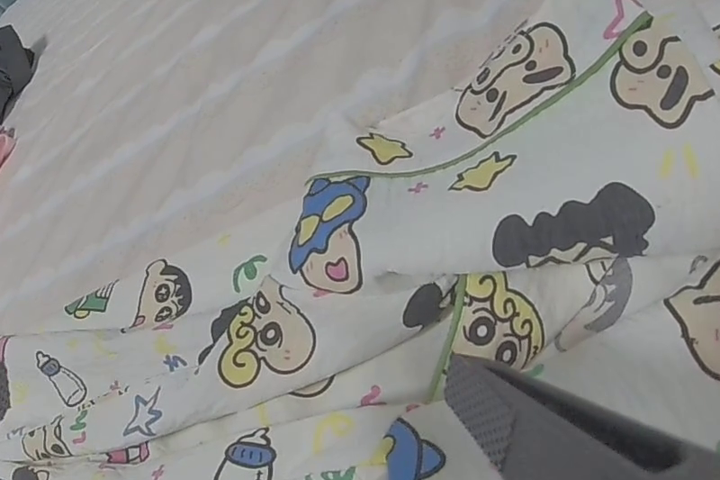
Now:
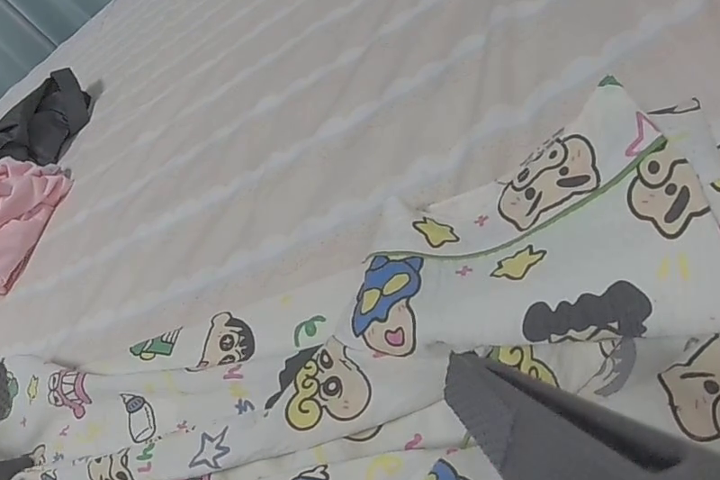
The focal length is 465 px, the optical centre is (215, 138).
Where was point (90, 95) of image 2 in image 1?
[33, 51]
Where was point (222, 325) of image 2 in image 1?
[157, 274]
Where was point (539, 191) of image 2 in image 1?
[503, 91]
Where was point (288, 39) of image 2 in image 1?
out of view
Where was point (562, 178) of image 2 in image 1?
[530, 74]
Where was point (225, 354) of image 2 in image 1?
[161, 306]
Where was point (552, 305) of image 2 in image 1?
[528, 219]
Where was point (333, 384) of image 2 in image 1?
[272, 331]
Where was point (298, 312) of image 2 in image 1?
[237, 253]
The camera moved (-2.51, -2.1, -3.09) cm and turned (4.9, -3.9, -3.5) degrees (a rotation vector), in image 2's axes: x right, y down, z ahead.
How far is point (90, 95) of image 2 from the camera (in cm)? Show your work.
In image 1: (33, 51)
Lens distortion: too large to triangulate
Depth ≈ 85.5 cm
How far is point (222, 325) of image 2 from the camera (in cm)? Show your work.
In image 1: (157, 274)
Lens distortion: too large to triangulate
Depth ≈ 28.4 cm
